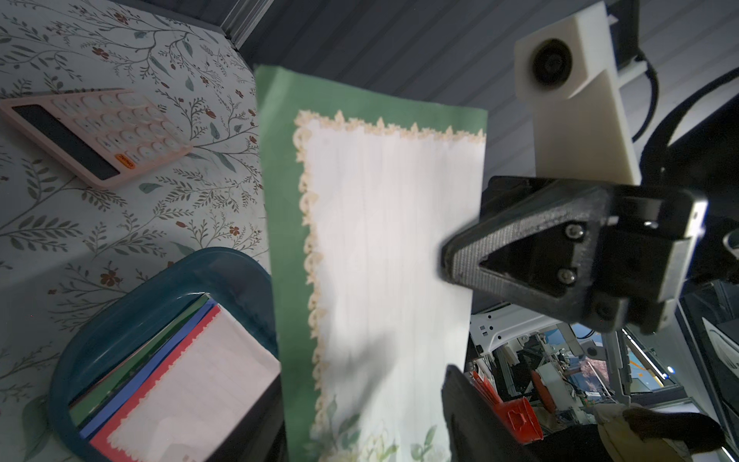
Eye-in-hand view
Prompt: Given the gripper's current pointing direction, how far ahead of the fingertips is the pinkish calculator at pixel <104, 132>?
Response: 208 mm along the approach axis.

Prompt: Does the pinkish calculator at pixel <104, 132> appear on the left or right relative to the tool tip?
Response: That's left.

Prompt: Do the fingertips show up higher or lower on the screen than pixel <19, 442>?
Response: In the photo, the fingertips appear higher than pixel <19, 442>.

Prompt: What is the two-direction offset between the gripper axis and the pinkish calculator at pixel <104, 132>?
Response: It's 263 mm to the left and 54 mm up in the gripper's frame.

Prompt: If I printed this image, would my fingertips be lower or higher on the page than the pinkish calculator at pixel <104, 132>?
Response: In the image, the fingertips appear lower than the pinkish calculator at pixel <104, 132>.

